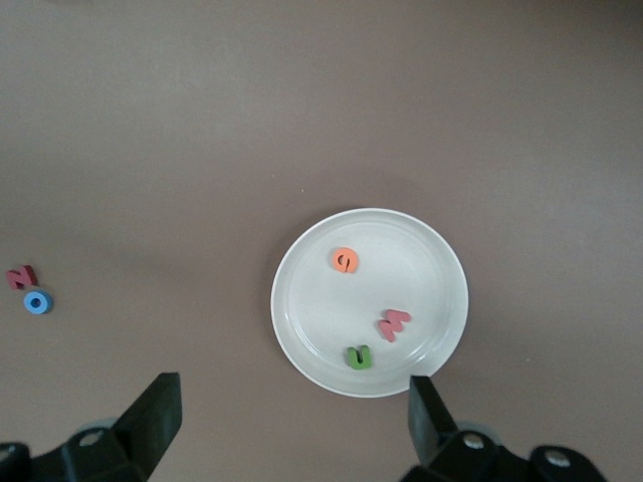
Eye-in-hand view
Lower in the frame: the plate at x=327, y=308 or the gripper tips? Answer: the gripper tips
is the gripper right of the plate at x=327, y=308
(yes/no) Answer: no
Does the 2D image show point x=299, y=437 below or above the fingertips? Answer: below
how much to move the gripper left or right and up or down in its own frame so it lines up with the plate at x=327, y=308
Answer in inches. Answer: right: 0.6 inches and down: 1.5 inches
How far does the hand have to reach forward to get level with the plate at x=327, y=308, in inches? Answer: 9.6 inches
